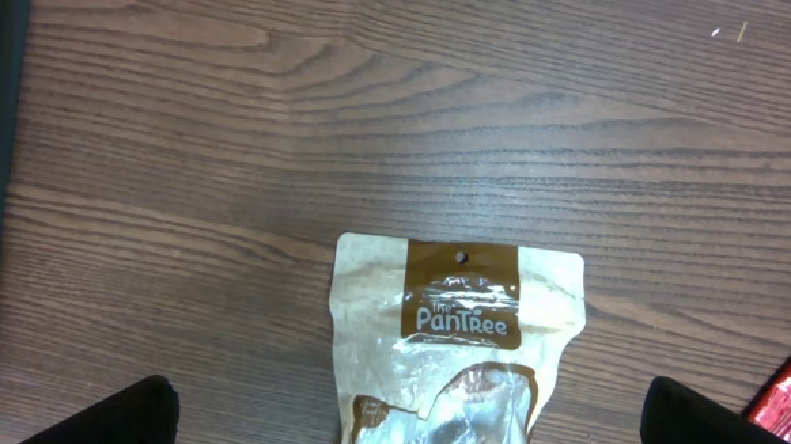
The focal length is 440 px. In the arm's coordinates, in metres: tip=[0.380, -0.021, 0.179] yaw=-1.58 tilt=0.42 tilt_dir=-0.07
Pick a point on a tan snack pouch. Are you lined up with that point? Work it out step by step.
Tan snack pouch: at (461, 312)
Where the gripper would land: (394, 293)
Error right in the image: about 0.039 m
Error up in the image: about -0.011 m
Image right, in the arm's axes = (cos(yaw), sin(yaw)) = (cos(-1.58), sin(-1.58)) = (-0.009, -1.000)
Image up, in the arm's axes = (-sin(yaw), cos(yaw)) = (1.000, -0.009)
Move = error right * image right + error up * image up = 0.039 * (-0.009, -1.000) + (-0.011) * (1.000, -0.009) = (-0.011, -0.039) m
Target = tip + move = (0.380, -0.021) + (-0.011, -0.039) = (0.369, -0.060) m
Distance to move = sqrt((-0.011)^2 + (-0.039)^2) = 0.041 m
Lined up (within 0.02 m)? 0.041 >= 0.02, so no
